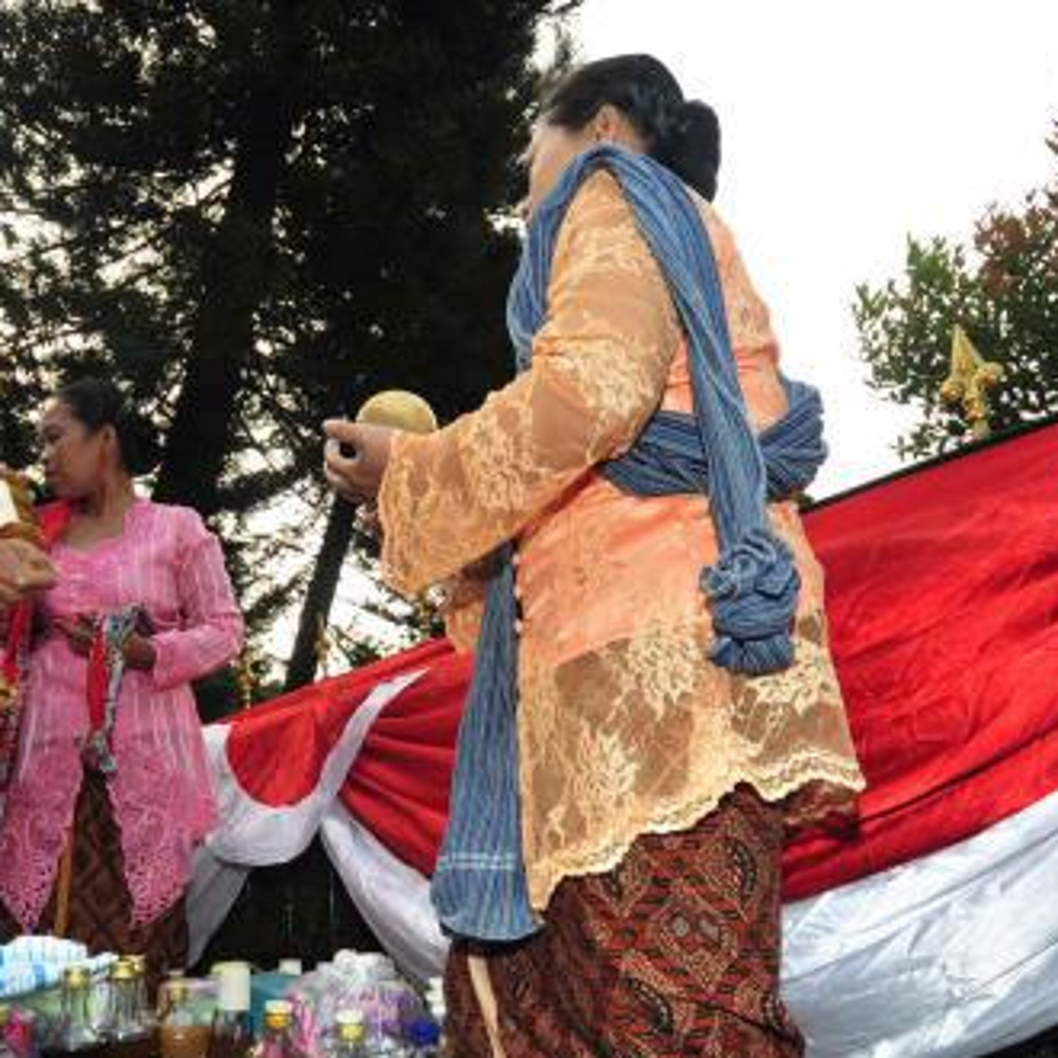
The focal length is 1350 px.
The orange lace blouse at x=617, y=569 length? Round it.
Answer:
0.6m, roughly.
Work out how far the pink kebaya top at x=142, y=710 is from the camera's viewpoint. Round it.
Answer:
Maybe 2.4m.
